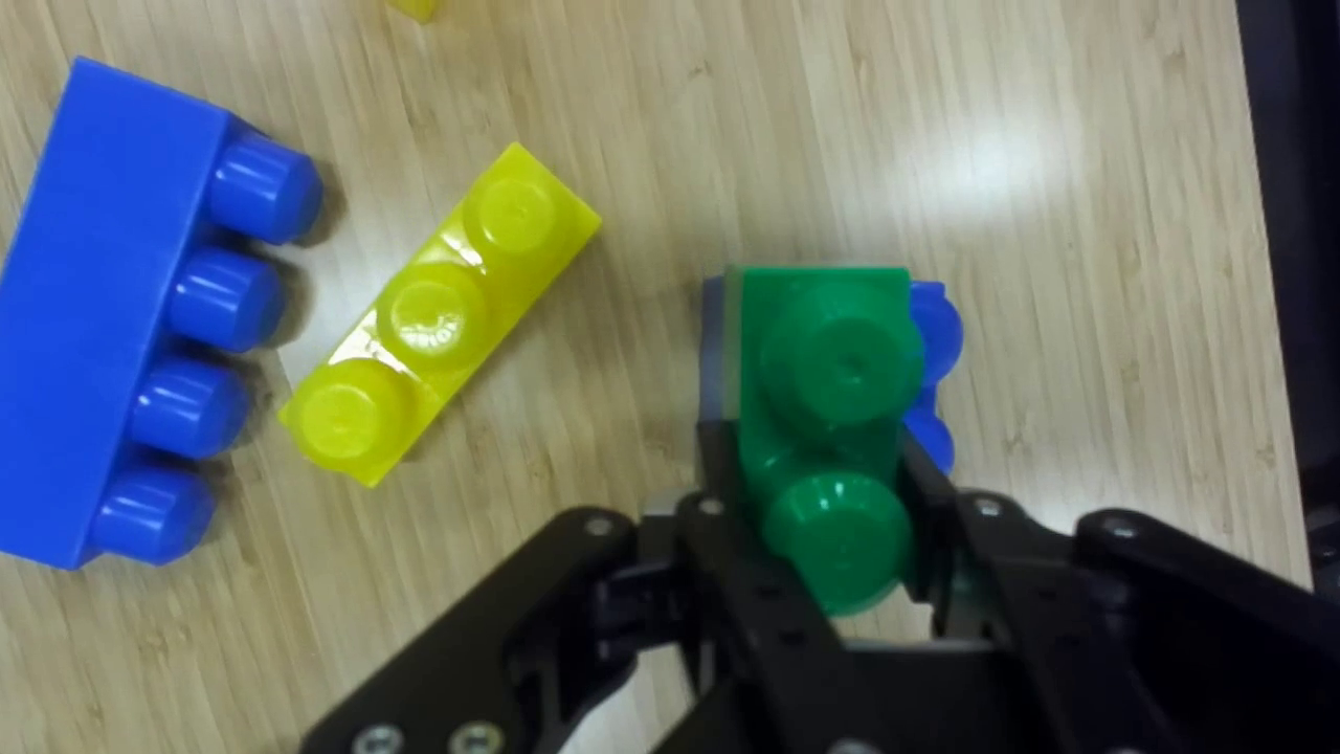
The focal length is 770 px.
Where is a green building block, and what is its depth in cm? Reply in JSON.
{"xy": [825, 352], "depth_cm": 12.6}
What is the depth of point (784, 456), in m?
0.142
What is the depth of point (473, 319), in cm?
18.5
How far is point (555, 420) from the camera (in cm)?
24.4
